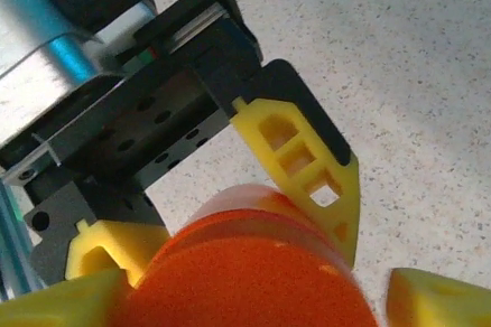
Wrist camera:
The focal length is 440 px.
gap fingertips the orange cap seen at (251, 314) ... 22 mm
